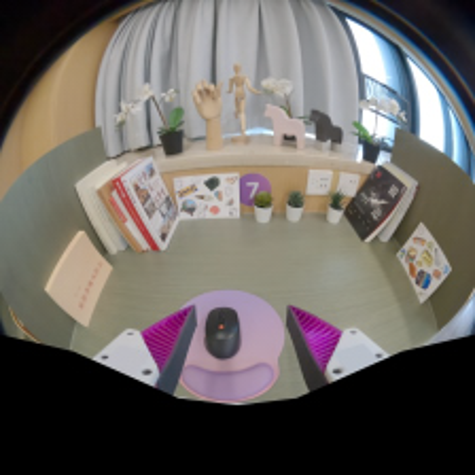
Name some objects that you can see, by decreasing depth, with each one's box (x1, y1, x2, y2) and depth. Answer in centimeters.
- book: [174, 174, 240, 221]; 59.1 cm
- small potted plant: [286, 191, 305, 223]; 56.8 cm
- small potted plant: [254, 191, 274, 223]; 56.6 cm
- small potted plant: [327, 191, 346, 225]; 54.8 cm
- pink horse figurine: [265, 104, 305, 148]; 52.6 cm
- white potted orchid: [115, 83, 184, 155]; 51.4 cm
- black horse figurine: [310, 110, 344, 144]; 51.2 cm
- book: [344, 165, 407, 242]; 50.0 cm
- white potted orchid: [261, 76, 312, 140]; 48.0 cm
- wooden mannequin figure: [227, 64, 261, 144]; 48.0 cm
- book: [74, 161, 127, 254]; 46.7 cm
- book: [119, 157, 178, 250]; 44.5 cm
- wooden hand model: [193, 81, 223, 151]; 44.4 cm
- book: [95, 180, 146, 252]; 38.6 cm
- black computer mouse: [204, 307, 240, 358]; 30.7 cm

